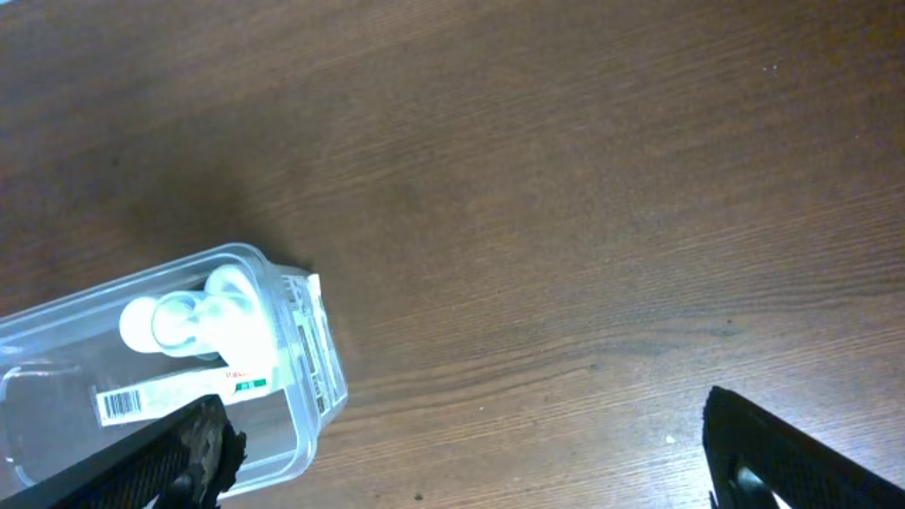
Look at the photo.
<question>What lateral offset separates the barcode seen at 123,402 from the gripper's fingertips?</question>
<answer>Left 8.6 in</answer>
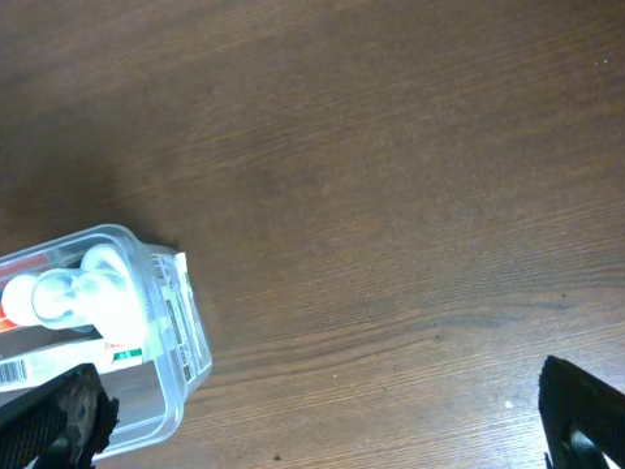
<question>What lateral offset separates the barcode seen at 9,371 from the gripper's fingertips?</question>
<answer>Left 8.5 in</answer>
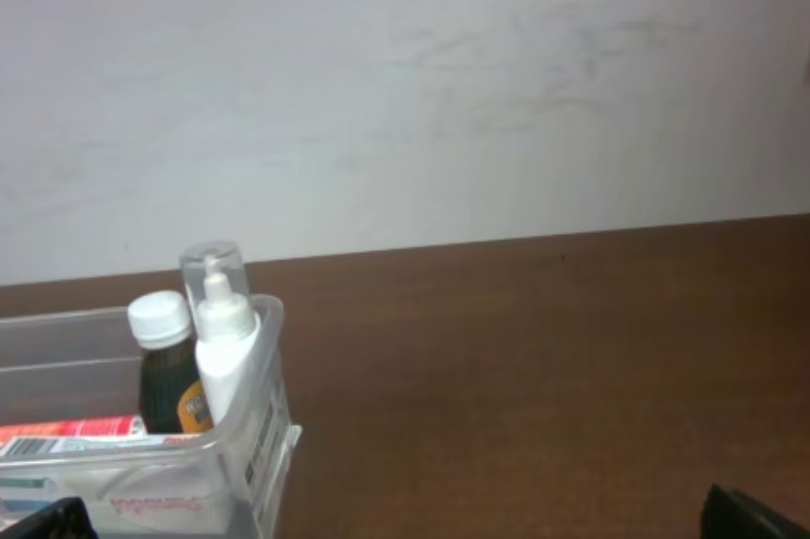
<question>What lateral offset separates the white bottle seen at 228,319 from the gripper's fingertips?</question>
<answer>Left 3.0 in</answer>
